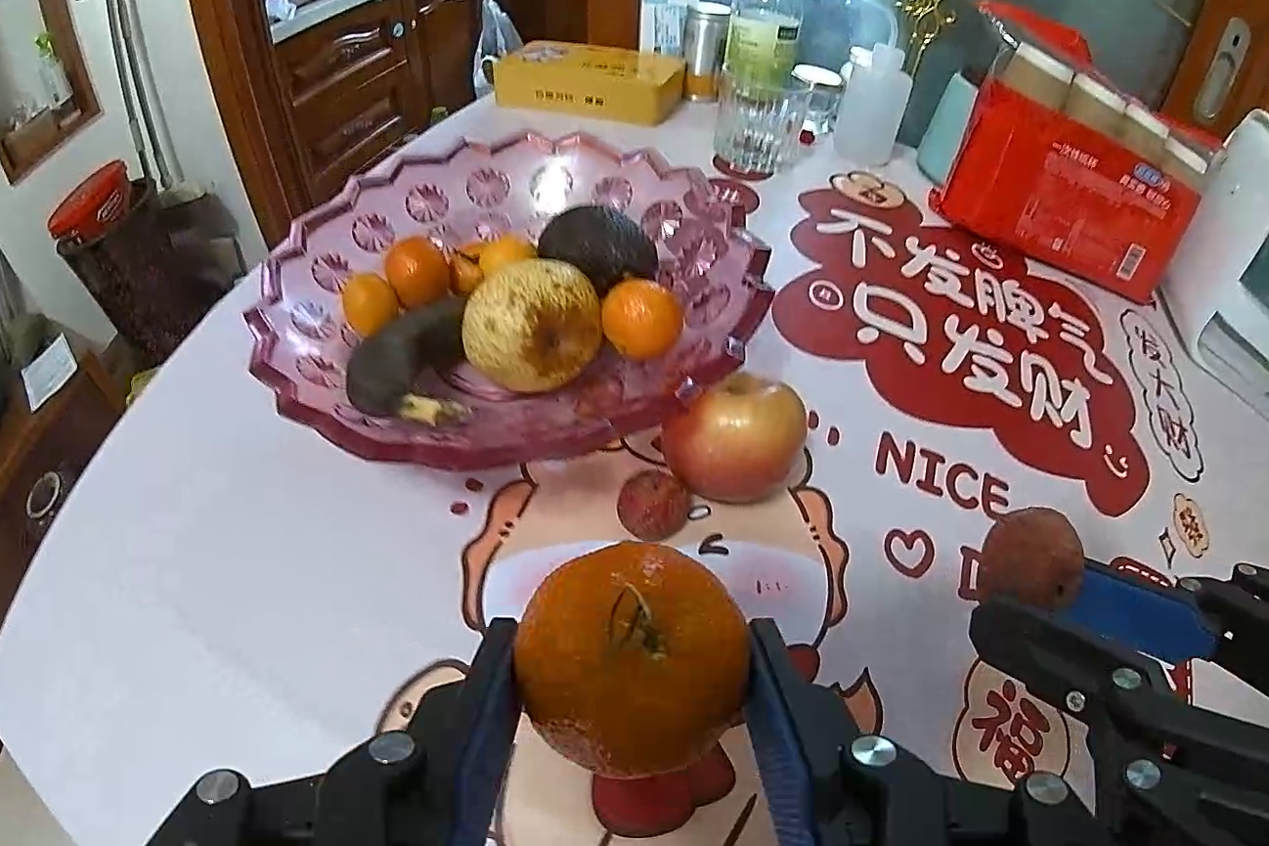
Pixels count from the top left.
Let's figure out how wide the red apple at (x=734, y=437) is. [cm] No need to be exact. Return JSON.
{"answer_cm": 7}
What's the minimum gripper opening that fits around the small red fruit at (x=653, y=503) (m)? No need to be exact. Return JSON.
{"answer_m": 0.03}
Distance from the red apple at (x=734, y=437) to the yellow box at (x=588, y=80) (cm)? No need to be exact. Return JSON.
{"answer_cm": 45}
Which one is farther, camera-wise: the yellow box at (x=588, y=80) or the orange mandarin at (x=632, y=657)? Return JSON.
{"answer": "yellow box"}
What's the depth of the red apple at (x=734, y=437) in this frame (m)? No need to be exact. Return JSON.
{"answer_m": 0.25}
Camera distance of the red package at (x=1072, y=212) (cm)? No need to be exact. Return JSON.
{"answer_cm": 39}
